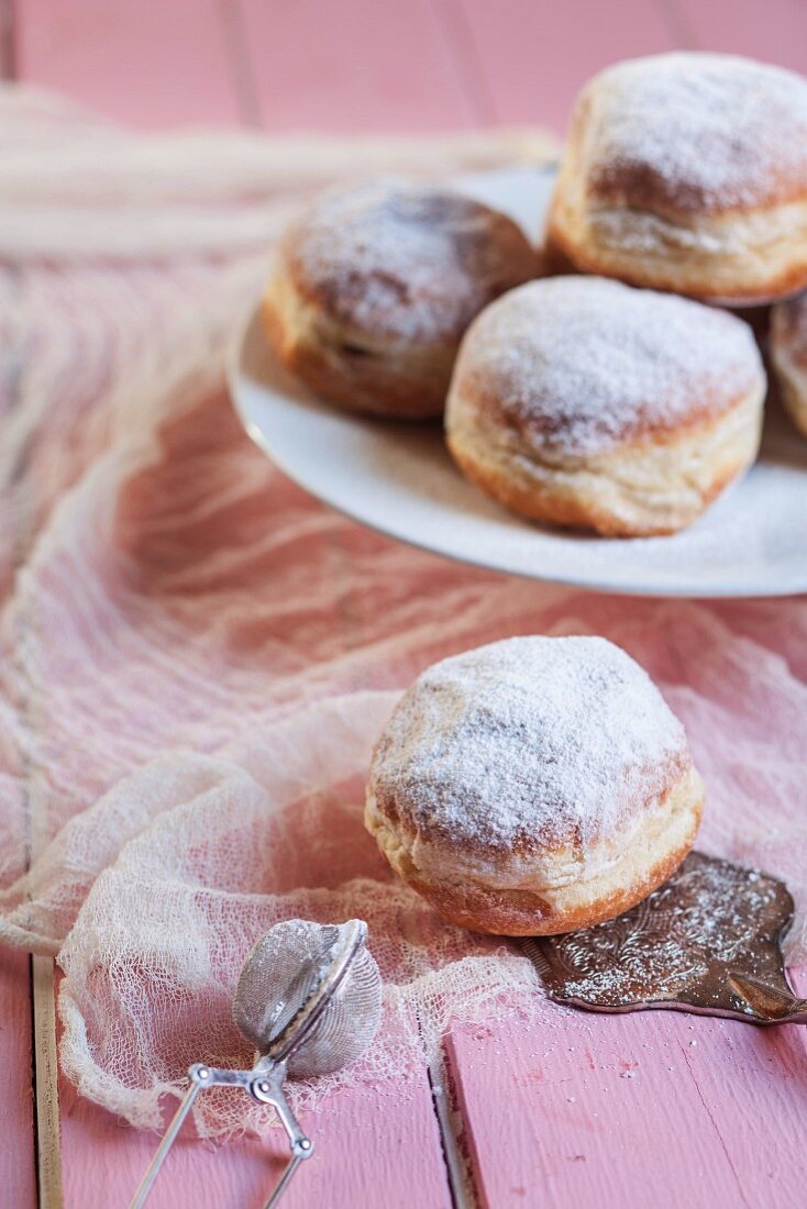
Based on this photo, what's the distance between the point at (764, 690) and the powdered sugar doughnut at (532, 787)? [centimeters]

My estimate is 13.4 centimeters.

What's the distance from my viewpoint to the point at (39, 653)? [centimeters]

Around 66.9 centimeters.

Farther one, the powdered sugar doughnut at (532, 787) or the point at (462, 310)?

Looks like the point at (462, 310).

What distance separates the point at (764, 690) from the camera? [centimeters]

Its depth is about 64.3 centimeters.

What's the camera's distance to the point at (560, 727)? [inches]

Approximately 21.4 inches.

